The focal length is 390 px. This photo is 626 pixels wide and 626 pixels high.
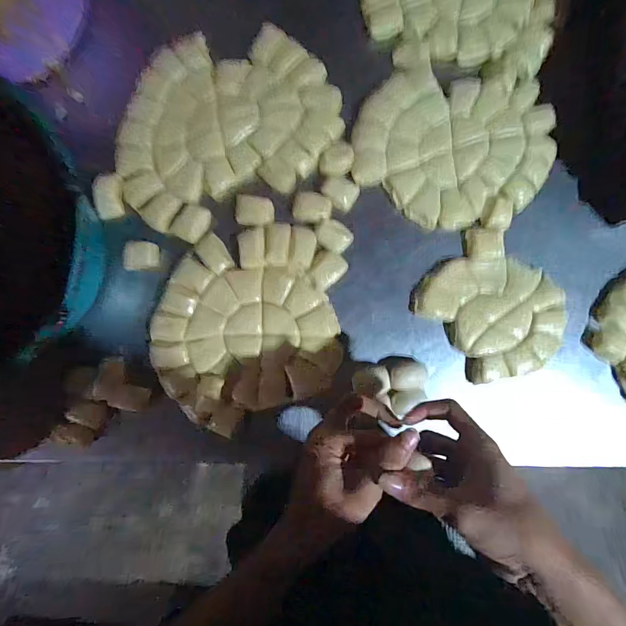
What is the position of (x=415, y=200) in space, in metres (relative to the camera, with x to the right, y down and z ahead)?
(0.122, -0.133, 0.460)

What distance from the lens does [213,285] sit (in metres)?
0.444

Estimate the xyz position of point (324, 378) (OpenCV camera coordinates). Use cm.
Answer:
(1.4, 7.7, 45.1)

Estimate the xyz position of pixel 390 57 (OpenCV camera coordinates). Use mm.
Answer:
(92, -305, 464)

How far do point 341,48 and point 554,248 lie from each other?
361 millimetres

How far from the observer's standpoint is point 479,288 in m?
0.460

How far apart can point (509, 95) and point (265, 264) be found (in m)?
0.348

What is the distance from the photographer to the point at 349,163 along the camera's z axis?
45.7 cm

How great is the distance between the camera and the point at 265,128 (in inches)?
17.77

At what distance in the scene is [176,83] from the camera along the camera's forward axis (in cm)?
44.4

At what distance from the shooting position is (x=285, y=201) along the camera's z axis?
1.496ft

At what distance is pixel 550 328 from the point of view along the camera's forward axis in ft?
1.498

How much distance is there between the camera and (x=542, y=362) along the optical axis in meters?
0.453

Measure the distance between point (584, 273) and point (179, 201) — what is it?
495mm

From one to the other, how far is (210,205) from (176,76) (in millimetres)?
150

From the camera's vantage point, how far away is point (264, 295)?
0.448m

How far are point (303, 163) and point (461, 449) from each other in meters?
0.345

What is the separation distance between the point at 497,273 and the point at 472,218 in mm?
72
